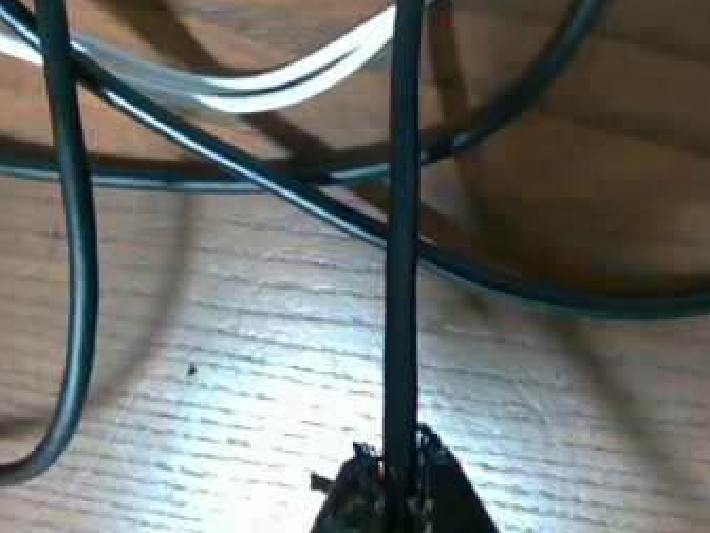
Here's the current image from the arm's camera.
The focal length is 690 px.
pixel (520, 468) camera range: 13.1cm
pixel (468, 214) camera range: 12.6cm
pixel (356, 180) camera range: 12.8cm
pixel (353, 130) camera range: 12.8cm
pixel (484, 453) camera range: 13.2cm
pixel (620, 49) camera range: 11.7cm
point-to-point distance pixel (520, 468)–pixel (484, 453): 0.7cm
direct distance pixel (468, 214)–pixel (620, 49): 3.9cm
